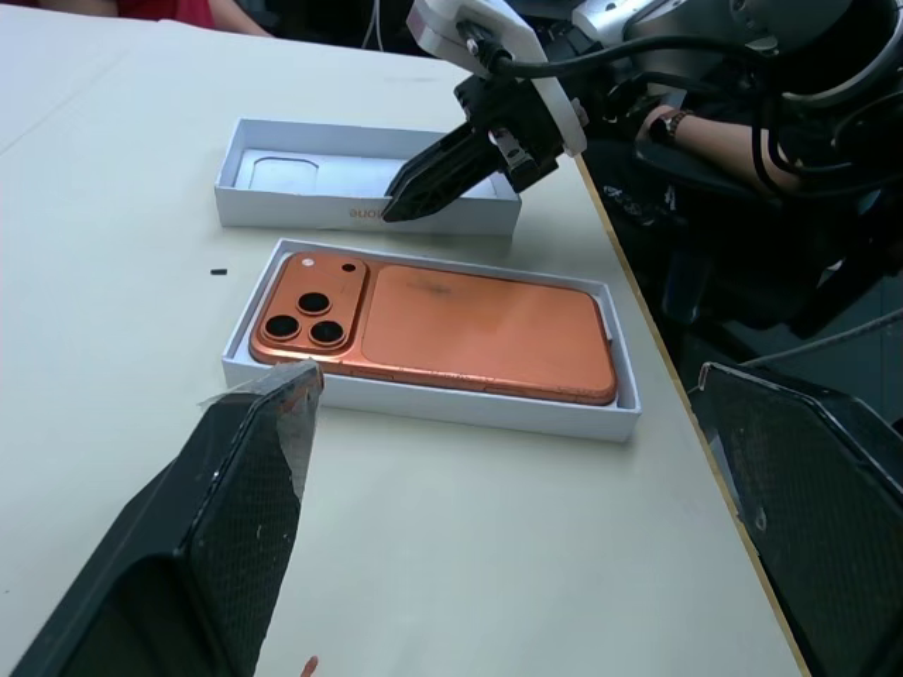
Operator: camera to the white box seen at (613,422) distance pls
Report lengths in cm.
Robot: ~23.4 centimetres
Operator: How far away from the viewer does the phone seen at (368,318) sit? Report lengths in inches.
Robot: ~10.1 inches
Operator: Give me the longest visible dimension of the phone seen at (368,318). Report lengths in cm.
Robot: ~16.4 centimetres
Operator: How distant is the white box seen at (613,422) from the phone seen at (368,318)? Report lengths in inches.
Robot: ~4.6 inches
